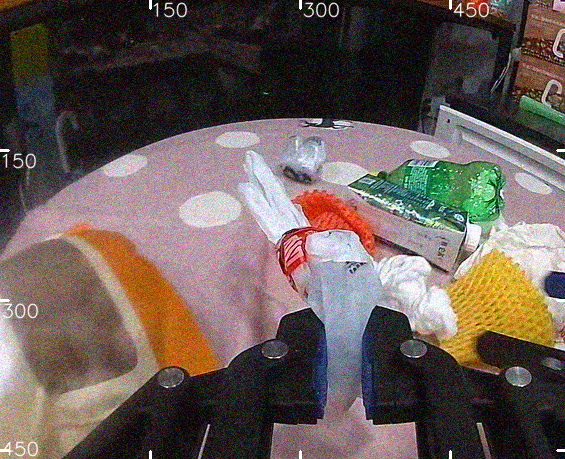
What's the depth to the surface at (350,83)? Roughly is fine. approx. 142 cm
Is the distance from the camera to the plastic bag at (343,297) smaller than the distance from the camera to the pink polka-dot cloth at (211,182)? yes
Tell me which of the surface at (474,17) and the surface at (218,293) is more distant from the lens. the surface at (474,17)
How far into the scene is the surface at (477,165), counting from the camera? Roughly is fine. approx. 28 cm
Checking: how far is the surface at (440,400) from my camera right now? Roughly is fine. approx. 6 cm
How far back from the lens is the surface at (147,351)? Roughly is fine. approx. 18 cm
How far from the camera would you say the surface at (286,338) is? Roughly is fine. approx. 9 cm
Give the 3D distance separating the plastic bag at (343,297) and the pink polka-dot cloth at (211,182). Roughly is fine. approx. 34 cm
